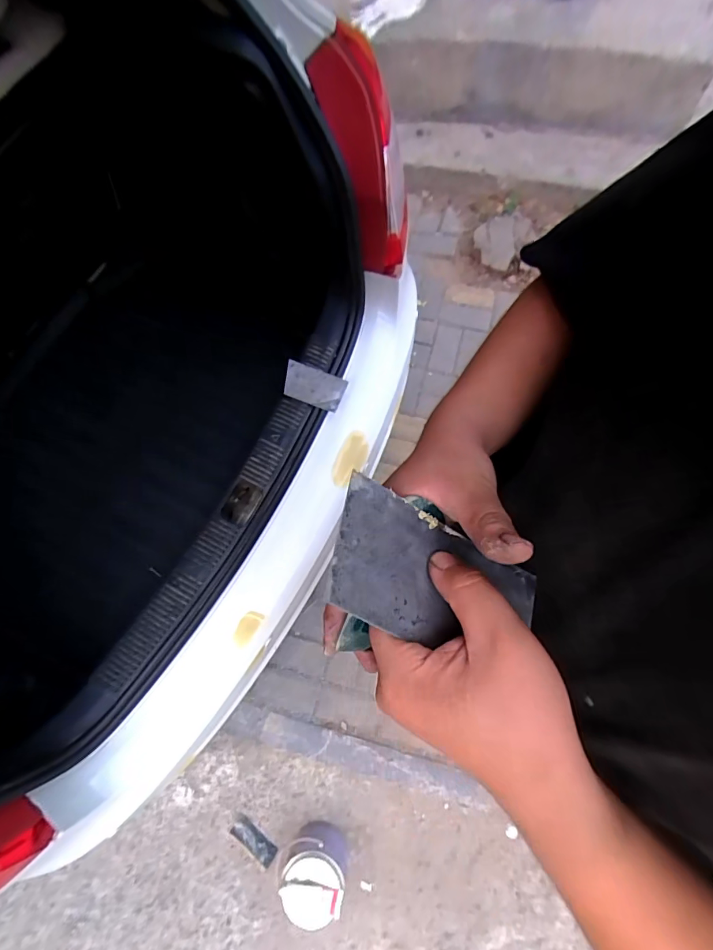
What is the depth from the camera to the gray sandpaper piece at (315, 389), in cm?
91.0
